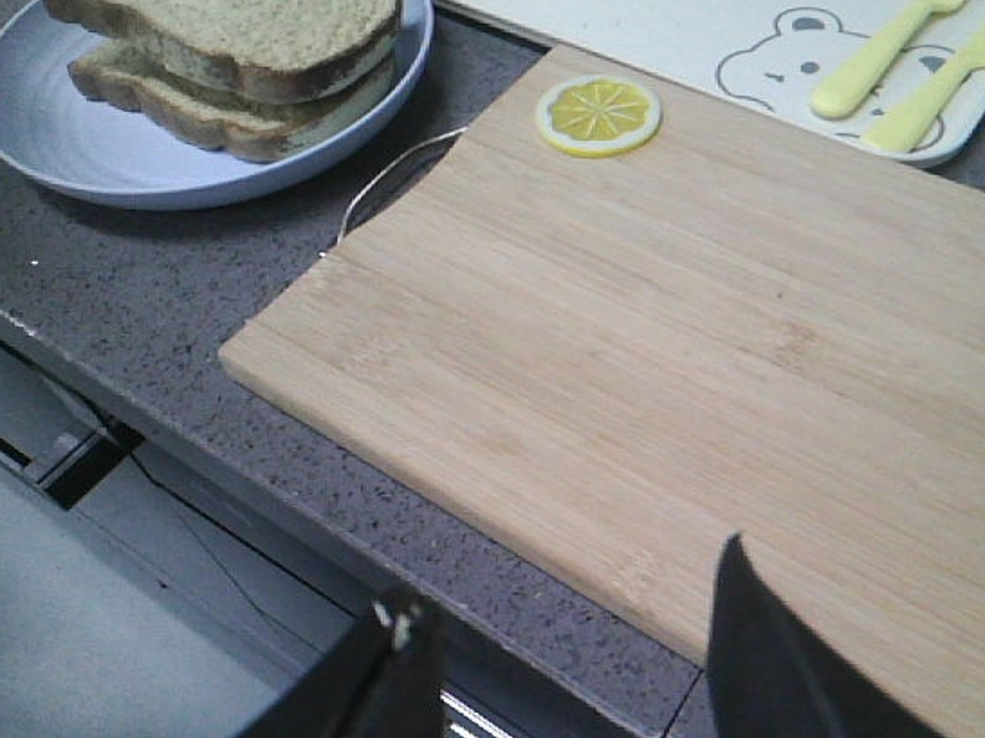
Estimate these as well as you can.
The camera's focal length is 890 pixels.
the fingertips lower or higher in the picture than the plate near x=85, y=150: lower
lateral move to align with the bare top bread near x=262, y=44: 13.5 cm to the left
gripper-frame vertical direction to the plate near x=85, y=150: up
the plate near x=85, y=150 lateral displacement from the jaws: 23.5 cm to the left
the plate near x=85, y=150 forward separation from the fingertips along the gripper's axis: 35.6 cm
